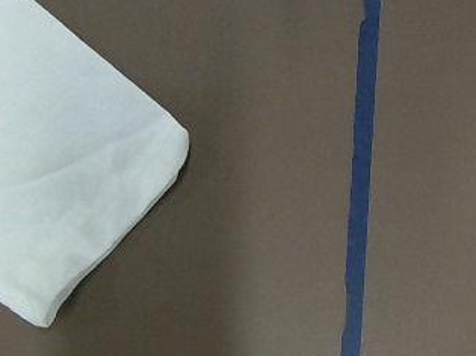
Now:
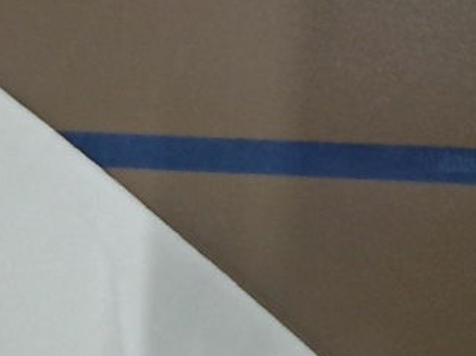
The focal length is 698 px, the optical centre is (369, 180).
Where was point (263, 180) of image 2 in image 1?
out of view
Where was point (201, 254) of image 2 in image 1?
out of view
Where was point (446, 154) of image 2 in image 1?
out of view
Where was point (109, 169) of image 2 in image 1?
out of view
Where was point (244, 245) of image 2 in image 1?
out of view
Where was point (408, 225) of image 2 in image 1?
out of view
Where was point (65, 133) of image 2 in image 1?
out of view
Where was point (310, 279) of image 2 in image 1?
out of view
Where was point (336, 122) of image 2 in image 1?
out of view
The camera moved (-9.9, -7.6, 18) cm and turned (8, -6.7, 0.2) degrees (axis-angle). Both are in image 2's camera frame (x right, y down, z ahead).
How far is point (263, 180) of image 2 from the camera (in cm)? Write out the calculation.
Same point in image 1: out of view, so can't triangulate
Estimated depth ≈ 19.3 cm
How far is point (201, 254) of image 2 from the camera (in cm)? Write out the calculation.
Same point in image 1: out of view, so can't triangulate
Estimated depth ≈ 19.3 cm
